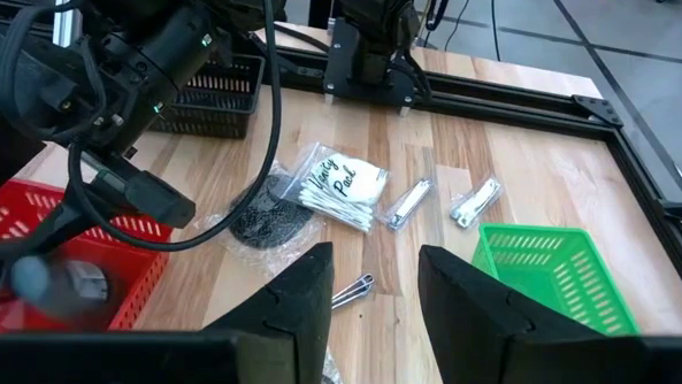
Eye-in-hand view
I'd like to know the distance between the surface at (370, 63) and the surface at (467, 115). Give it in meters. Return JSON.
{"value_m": 0.163}
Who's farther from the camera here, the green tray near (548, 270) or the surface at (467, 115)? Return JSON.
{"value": "surface at (467, 115)"}
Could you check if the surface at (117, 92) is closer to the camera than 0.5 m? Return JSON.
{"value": true}
